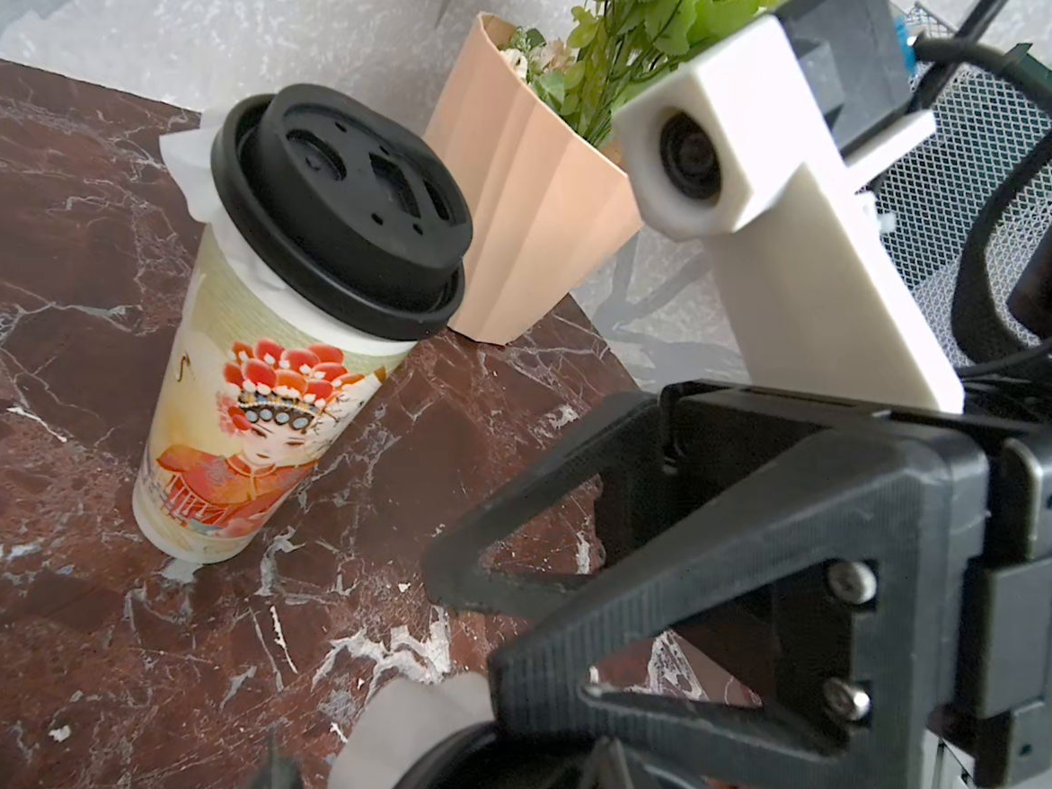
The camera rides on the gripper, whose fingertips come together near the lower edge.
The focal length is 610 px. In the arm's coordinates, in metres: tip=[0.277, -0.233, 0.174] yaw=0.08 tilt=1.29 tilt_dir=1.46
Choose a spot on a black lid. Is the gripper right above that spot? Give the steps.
Black lid: at (343, 202)
Going straight down, the gripper lands at: (444, 784)
Gap right in the picture ≈ -0.036 m
Gap up in the picture ≈ 0.133 m
Picture right, in the arm's axes = (cos(yaw), sin(yaw)) = (cos(0.08), sin(0.08)) = (0.997, 0.080)
Picture up, in the arm's axes = (-sin(yaw), cos(yaw)) = (-0.080, 0.997)
Move = gap right × picture right + gap up × picture up = -0.036 × (0.997, 0.080) + 0.133 × (-0.080, 0.997) = (-0.047, 0.130) m
Target = tip + move = (0.277, -0.233) + (-0.047, 0.130) = (0.230, -0.103) m
Length of the move = √((-0.047)² + 0.130²) = 0.138 m
Lined up (within 0.02 m)? 0.138 ≥ 0.02, so no
